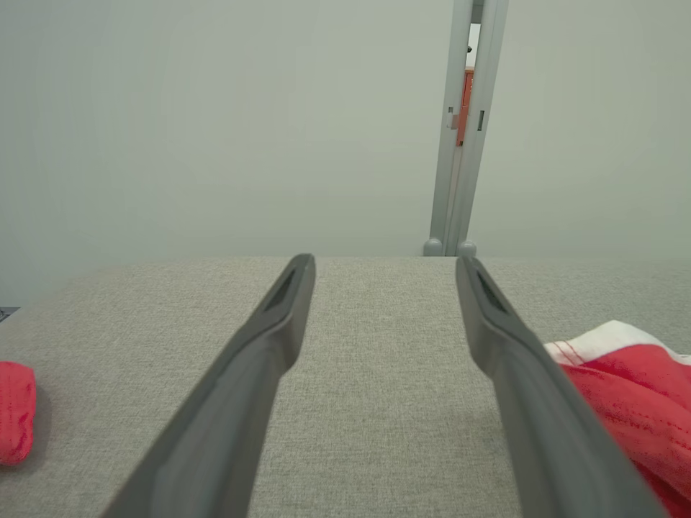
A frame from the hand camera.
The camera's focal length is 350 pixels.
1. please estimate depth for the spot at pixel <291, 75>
22.8 inches
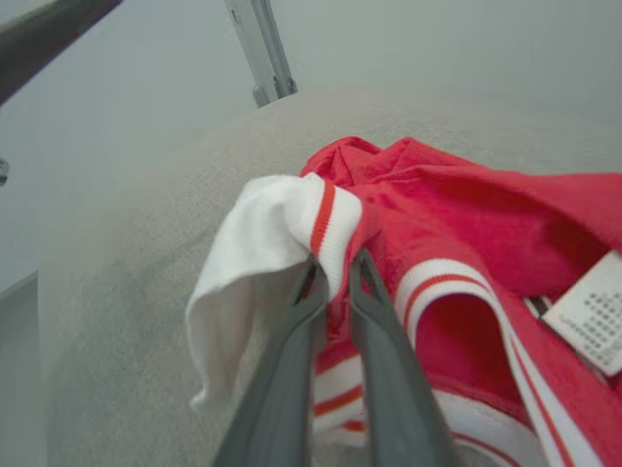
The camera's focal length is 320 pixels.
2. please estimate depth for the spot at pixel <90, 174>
36.7 inches
